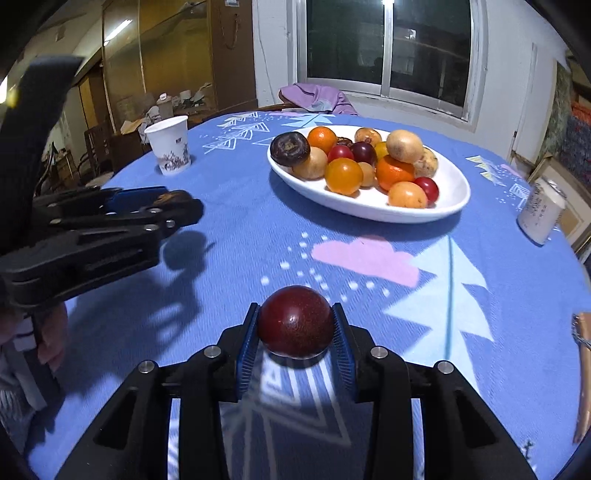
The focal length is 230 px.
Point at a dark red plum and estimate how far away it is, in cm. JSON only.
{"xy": [296, 321], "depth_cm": 10.0}
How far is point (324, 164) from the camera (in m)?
0.240
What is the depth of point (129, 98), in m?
1.084
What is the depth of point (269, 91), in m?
1.193
